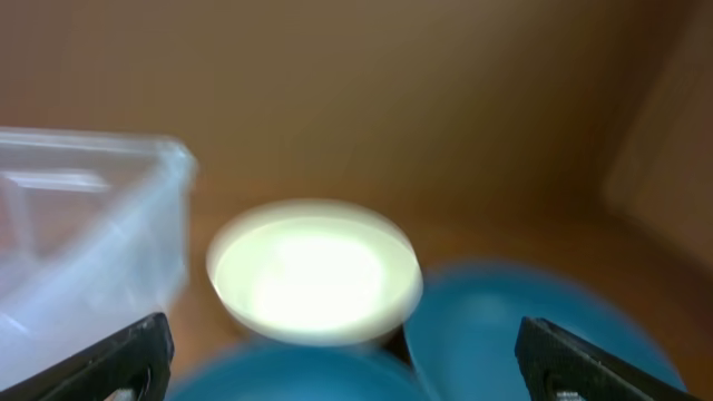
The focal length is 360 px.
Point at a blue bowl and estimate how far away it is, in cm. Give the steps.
Location: (271, 372)
Edges: (201, 373), (409, 373)
Apparent size = 409 - 201 = 208 px
Real size ≈ 14.0 cm
Depth = focal length * real size / apparent size = 360 * 14.0 / 208 = 24.2 cm
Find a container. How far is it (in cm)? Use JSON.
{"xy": [315, 272], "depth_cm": 40.6}
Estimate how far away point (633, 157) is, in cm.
63.1
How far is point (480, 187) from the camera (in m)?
0.652
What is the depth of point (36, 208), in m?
0.368
